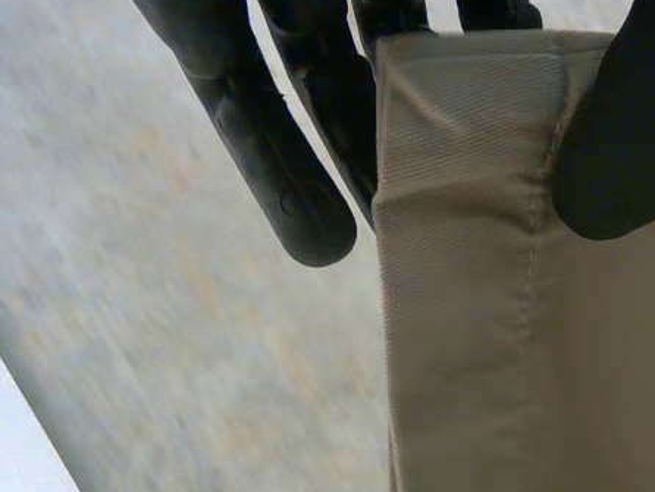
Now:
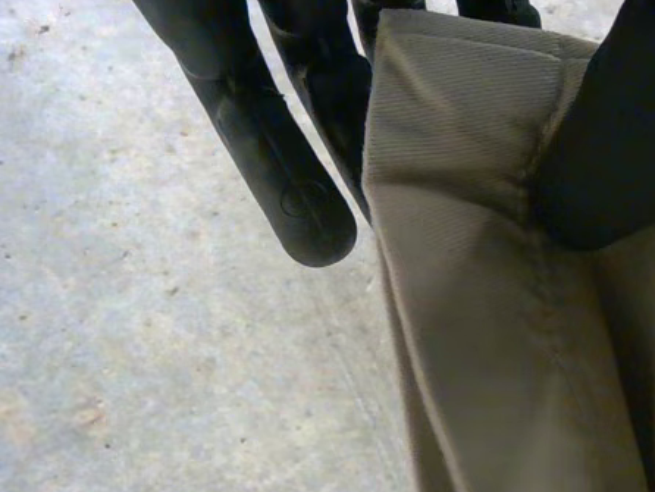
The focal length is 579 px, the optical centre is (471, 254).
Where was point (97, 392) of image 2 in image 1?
[355, 354]
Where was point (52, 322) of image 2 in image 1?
[315, 302]
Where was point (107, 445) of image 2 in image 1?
[369, 394]
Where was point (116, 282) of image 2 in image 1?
[355, 266]
